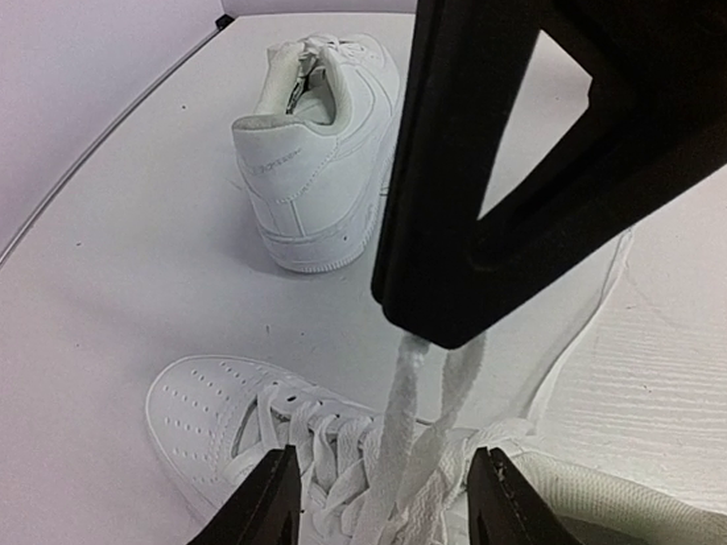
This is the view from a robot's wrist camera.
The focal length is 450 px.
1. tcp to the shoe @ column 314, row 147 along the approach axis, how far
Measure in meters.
To be level with the shoe @ column 314, row 147, the gripper must still advance 0.172 meters.
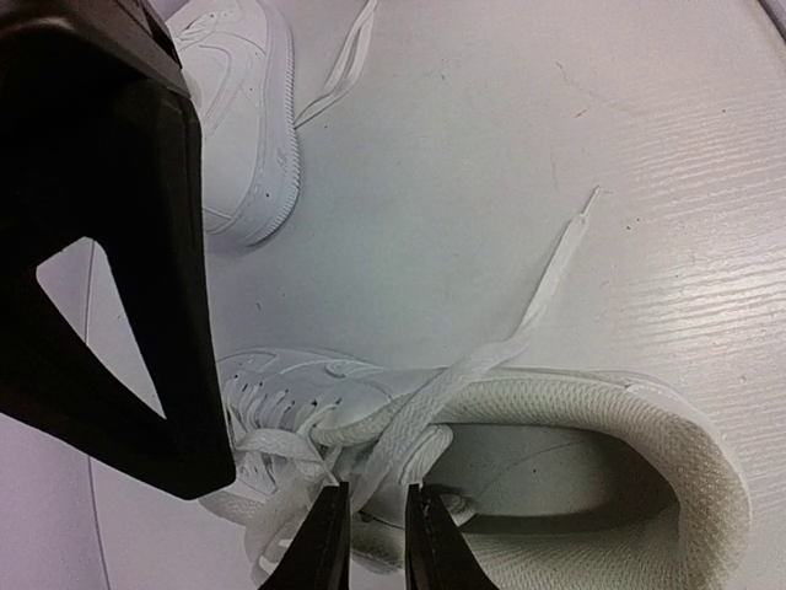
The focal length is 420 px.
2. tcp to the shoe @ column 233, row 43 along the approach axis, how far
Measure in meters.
To be level with the shoe @ column 233, row 43, the gripper must still advance 0.247 meters.
